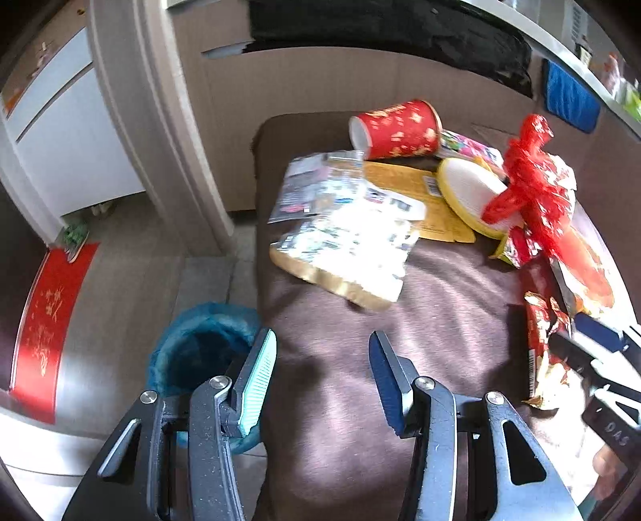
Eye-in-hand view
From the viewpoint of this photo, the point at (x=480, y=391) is 5 in away.
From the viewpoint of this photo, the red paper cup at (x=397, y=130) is 8 in away.
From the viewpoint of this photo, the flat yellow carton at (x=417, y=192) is 8 in away.
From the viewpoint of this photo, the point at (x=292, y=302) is 6 in away.
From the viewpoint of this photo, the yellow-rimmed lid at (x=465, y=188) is 8 in away.
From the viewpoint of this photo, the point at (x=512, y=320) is 6 in away.
